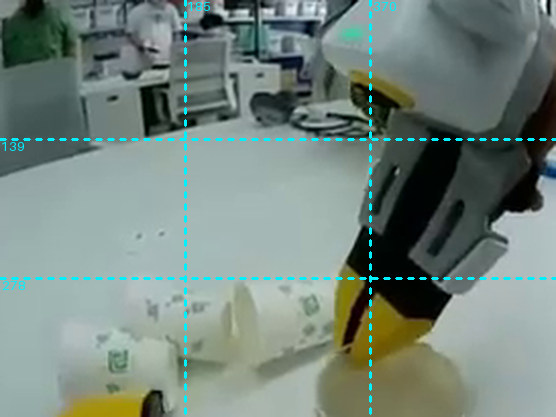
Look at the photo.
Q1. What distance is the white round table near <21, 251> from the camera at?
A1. About 56.8 centimetres

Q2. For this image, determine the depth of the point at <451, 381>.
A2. About 17.9 centimetres

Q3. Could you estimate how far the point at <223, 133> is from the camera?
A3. About 115.9 centimetres

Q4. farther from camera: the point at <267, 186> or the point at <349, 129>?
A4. The point at <349, 129>

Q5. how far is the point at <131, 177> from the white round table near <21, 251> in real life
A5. About 32.1 centimetres

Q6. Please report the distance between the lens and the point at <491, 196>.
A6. About 15.3 centimetres

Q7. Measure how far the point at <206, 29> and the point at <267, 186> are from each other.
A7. About 474.1 centimetres

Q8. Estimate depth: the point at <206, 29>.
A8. About 490.6 centimetres

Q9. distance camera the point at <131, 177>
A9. About 84.9 centimetres

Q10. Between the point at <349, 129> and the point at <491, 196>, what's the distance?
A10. About 98.3 centimetres

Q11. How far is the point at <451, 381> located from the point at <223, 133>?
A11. About 104.6 centimetres

